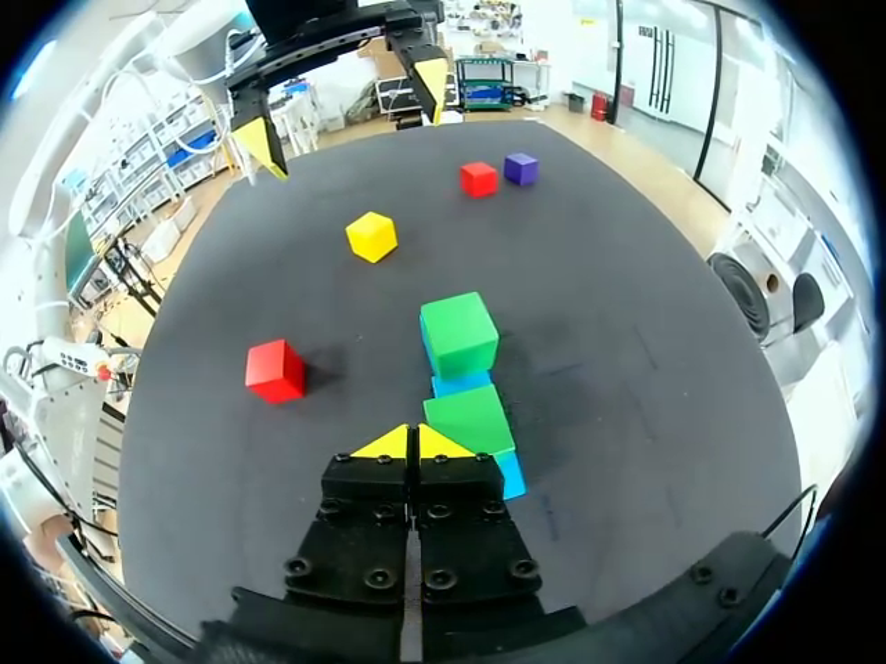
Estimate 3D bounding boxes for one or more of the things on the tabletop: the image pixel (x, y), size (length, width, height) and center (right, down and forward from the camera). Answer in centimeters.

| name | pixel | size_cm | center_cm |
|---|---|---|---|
| red cube | [274, 371] | [3.3, 3.1, 3.1] | [-11.0, 3.0, 17.4] |

